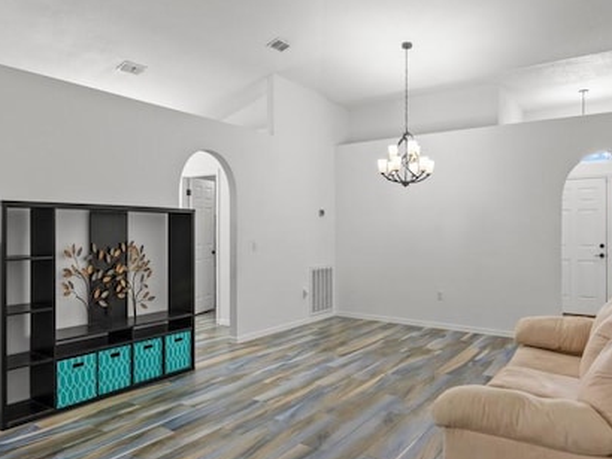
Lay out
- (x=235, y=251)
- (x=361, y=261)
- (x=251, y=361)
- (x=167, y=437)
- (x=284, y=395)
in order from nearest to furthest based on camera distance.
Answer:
1. (x=167, y=437)
2. (x=284, y=395)
3. (x=251, y=361)
4. (x=235, y=251)
5. (x=361, y=261)

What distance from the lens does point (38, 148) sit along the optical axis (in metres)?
3.71

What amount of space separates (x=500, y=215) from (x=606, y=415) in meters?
4.63

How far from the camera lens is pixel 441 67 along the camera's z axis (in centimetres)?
613

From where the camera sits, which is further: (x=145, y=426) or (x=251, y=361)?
(x=251, y=361)

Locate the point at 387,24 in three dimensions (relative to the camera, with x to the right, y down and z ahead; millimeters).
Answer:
(875, -2224, 5182)

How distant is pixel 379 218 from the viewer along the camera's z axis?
7.06 m

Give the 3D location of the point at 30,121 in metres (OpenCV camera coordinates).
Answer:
(-2.14, -0.84, 3.65)

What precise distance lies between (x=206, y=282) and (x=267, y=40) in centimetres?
383

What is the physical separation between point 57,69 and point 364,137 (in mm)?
4481

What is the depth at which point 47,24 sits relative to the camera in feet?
13.8

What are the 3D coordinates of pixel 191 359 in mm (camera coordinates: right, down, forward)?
(-1090, 1238, 4559)

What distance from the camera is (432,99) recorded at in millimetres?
7030

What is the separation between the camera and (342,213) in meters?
7.42

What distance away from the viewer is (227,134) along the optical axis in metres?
5.59

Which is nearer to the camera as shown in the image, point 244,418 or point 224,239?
point 244,418

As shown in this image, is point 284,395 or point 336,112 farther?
point 336,112

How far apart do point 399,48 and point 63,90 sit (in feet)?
12.3

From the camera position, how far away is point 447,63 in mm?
5999

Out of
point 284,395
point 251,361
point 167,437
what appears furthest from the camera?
point 251,361

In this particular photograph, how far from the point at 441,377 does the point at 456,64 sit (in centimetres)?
383

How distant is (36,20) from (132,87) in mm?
1527

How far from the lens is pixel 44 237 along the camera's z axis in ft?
12.0
